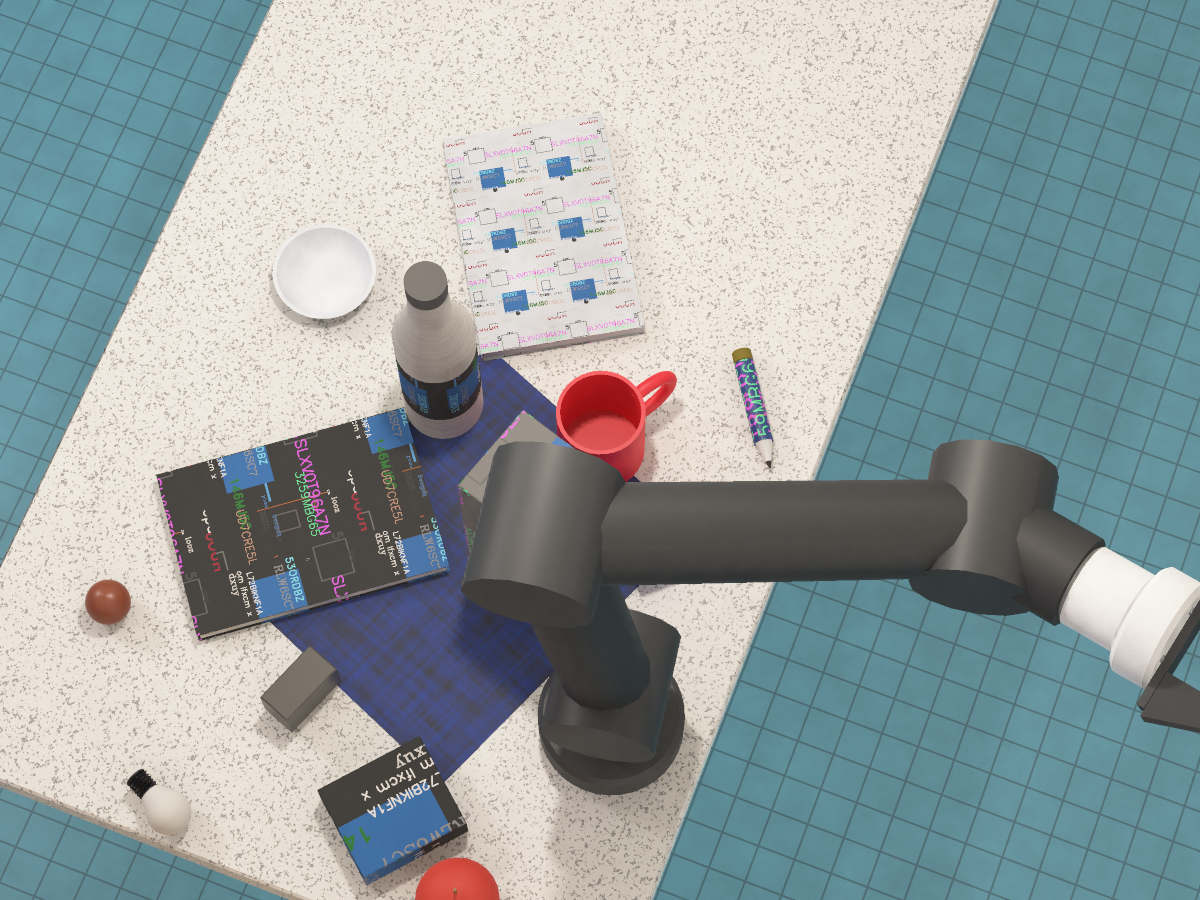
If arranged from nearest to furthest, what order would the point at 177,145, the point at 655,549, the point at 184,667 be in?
the point at 655,549 < the point at 184,667 < the point at 177,145

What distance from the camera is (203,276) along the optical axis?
224.0 centimetres

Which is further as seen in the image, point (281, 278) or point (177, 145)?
point (177, 145)

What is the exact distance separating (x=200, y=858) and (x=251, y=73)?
0.63 m

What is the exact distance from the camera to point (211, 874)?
9.295ft

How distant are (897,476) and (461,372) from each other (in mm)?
981

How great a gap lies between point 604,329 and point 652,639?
31.6cm

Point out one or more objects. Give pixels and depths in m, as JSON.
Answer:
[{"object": "ball", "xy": [108, 602], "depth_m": 2.115}, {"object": "mug", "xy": [610, 416], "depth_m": 2.193}]

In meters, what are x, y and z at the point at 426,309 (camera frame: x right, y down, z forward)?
(-0.120, -0.097, 1.994)

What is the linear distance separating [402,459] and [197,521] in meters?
0.16

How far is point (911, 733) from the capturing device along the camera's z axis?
287.8 cm

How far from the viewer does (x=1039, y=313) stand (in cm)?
303.4

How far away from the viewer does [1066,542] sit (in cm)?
178.4

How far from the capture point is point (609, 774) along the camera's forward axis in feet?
6.78

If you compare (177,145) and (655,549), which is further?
(177,145)

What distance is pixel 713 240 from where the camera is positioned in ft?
7.37

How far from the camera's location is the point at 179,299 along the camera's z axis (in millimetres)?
2233

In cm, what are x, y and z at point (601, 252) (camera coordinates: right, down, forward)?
(0.1, -15.3, 222.8)
